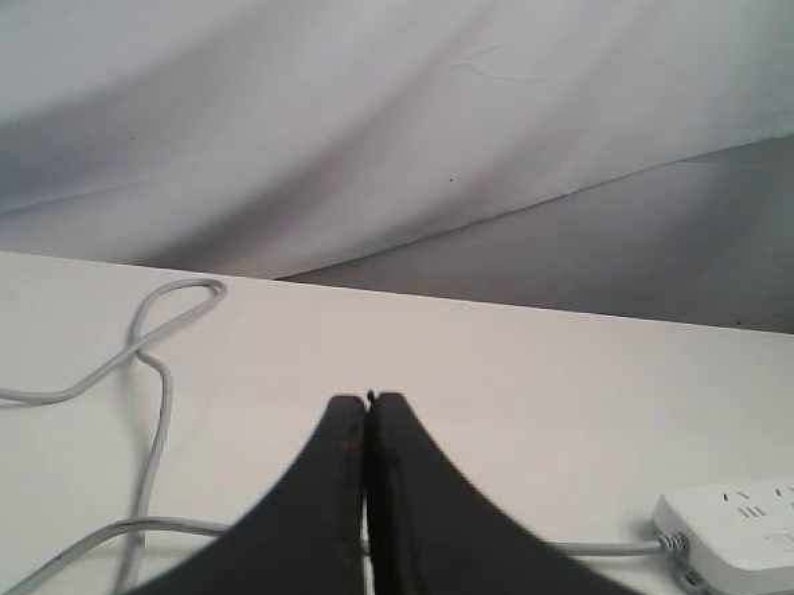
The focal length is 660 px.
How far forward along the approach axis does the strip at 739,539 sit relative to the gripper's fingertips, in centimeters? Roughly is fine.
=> 21 cm
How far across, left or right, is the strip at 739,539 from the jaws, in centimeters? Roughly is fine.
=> 22 cm right
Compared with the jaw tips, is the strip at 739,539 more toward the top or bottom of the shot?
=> bottom
